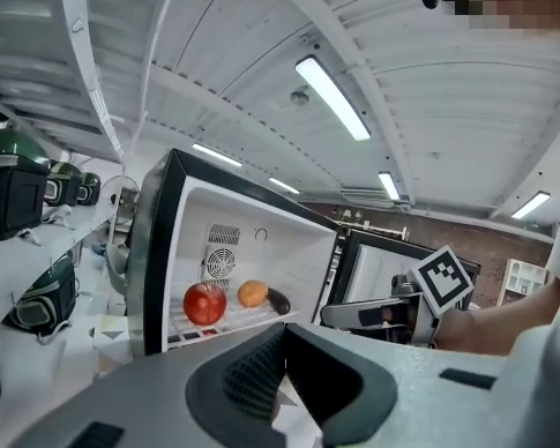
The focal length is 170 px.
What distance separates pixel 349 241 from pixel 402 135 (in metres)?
2.60

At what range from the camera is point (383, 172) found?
8.567 ft

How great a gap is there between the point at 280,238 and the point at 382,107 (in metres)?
2.04

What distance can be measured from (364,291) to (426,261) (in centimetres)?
26.3

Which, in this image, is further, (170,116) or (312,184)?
(312,184)

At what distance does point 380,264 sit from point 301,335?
0.39 meters

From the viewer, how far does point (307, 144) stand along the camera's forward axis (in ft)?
10.64

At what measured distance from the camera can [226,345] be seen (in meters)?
0.07

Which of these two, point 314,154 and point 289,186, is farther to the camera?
point 289,186

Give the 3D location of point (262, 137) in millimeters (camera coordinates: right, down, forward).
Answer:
(-316, -1585, 3046)

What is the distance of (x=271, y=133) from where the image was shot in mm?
3056

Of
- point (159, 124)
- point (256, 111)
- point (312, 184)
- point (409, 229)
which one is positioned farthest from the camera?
point (312, 184)

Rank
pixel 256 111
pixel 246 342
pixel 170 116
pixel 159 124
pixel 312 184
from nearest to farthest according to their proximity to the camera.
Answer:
pixel 246 342
pixel 256 111
pixel 170 116
pixel 159 124
pixel 312 184

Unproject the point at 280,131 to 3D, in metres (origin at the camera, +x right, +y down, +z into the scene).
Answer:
(-0.002, -1.693, 2.992)

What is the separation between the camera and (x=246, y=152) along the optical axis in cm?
418.5

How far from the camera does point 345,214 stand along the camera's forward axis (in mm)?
4901

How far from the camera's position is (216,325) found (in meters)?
0.29

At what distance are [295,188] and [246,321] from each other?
4995 mm

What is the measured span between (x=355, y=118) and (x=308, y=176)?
2986 millimetres

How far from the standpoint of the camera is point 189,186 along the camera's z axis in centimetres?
17.2

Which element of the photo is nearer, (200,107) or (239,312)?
(239,312)

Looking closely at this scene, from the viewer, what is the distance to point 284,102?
2.18 m

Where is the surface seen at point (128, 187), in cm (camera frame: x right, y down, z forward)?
(-298.7, -77.7, 281.1)
